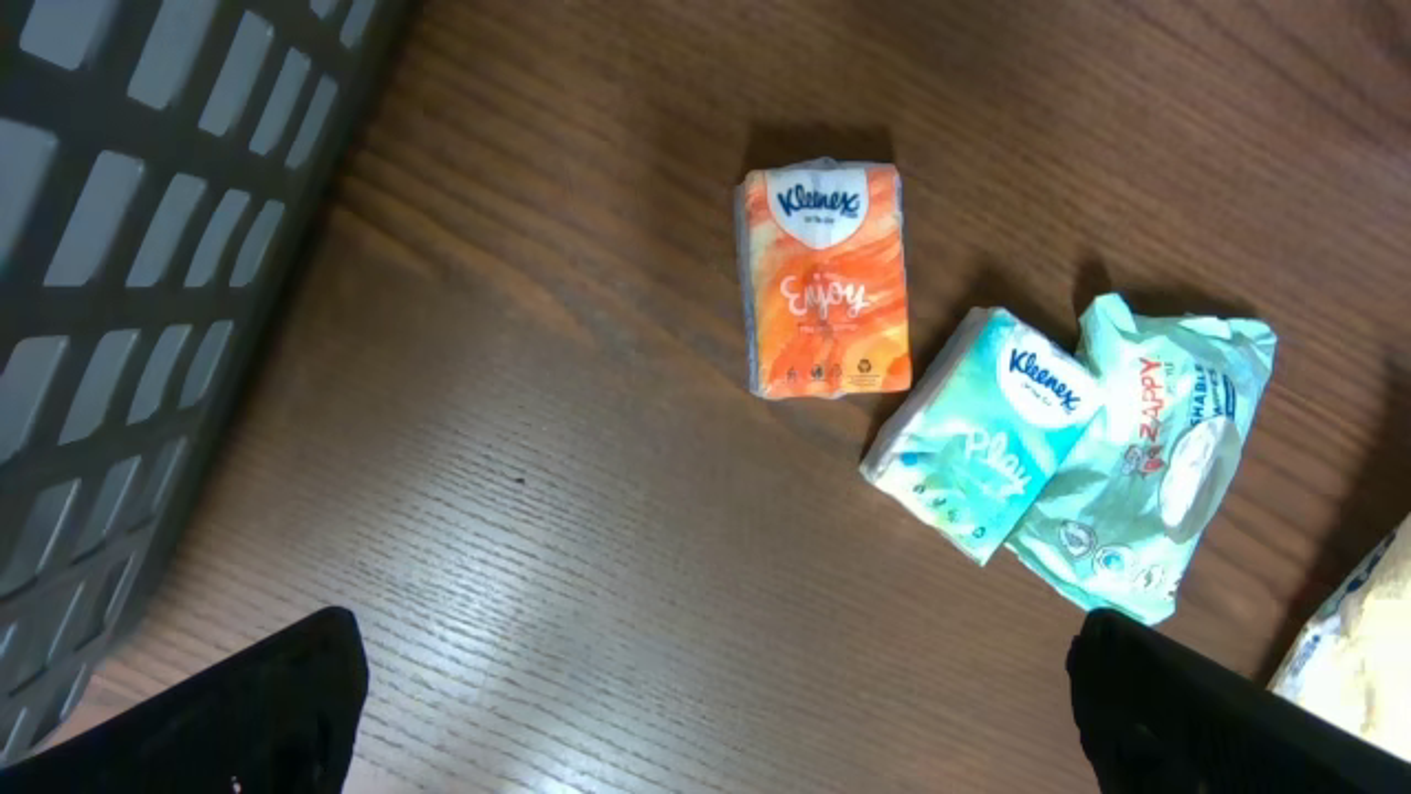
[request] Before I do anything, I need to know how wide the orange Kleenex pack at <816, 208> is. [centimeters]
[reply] 5.4 cm, roughly.
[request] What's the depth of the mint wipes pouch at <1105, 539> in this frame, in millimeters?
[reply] Maybe 248 mm.
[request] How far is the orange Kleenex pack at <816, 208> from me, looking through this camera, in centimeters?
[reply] The depth is 22.9 cm.
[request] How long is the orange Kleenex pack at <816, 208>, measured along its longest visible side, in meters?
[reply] Around 0.075 m long.
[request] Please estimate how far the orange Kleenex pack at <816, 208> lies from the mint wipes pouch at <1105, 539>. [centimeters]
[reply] Approximately 15.2 cm.
